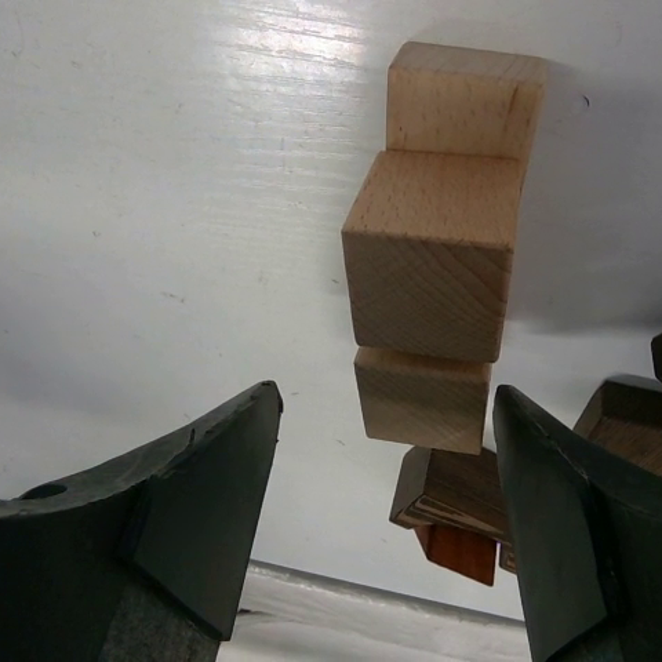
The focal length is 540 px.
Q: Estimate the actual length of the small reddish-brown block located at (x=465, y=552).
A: 3.2 centimeters
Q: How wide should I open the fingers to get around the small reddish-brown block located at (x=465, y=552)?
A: 1.5 centimeters
